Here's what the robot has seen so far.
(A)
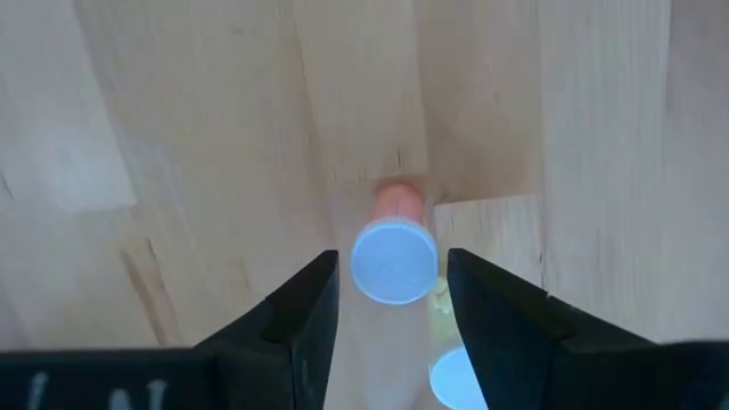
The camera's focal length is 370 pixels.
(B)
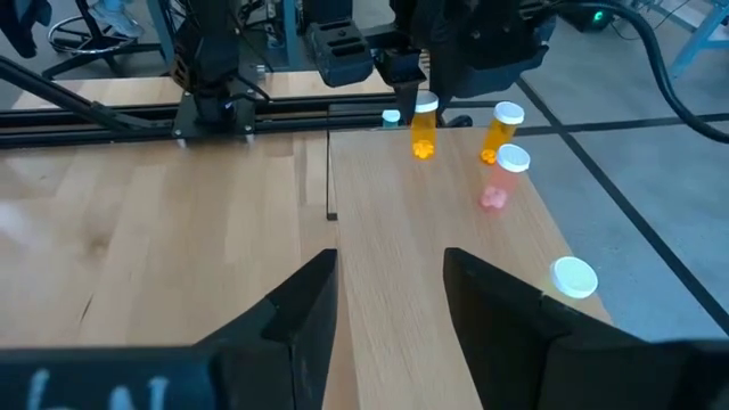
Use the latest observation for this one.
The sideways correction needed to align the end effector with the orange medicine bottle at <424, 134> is 4.6 centimetres to the right.
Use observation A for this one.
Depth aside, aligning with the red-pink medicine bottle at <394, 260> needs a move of 0.2 centimetres to the left and 0.4 centimetres up.
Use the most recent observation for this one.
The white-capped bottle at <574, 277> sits 16.4 centimetres from the gripper's fingertips.
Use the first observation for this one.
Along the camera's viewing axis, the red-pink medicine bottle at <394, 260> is 10.3 centimetres out.
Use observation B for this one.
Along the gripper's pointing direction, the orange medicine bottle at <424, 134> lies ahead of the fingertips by 24.1 centimetres.
